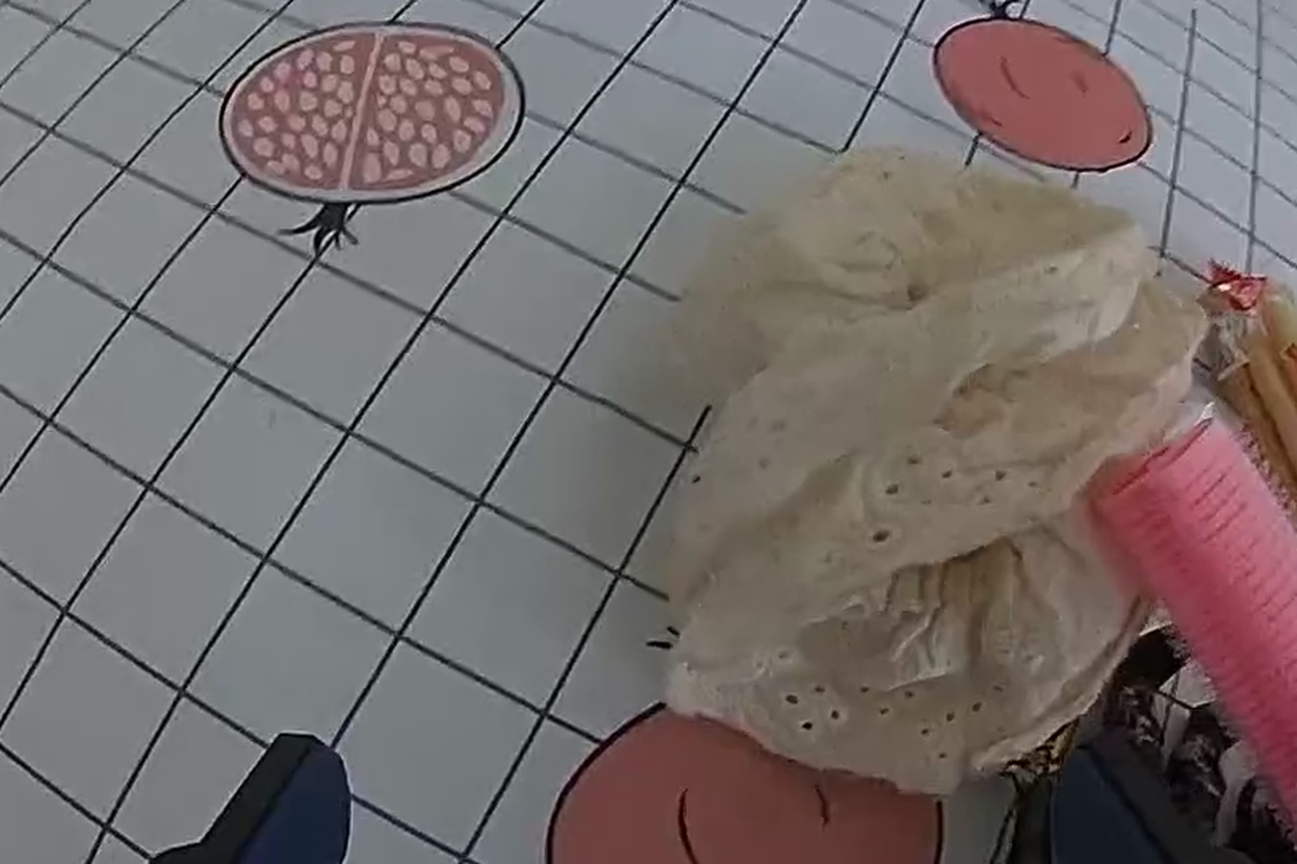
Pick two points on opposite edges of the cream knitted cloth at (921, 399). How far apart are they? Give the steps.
True span ≈ 10.4 cm
Edges: (833, 768), (977, 171)
Span in the image = sqrt((977 - 833)^2 + (768 - 171)^2) = 614 px
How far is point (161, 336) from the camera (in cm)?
18.2
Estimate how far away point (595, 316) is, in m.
0.201
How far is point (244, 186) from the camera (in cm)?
19.9
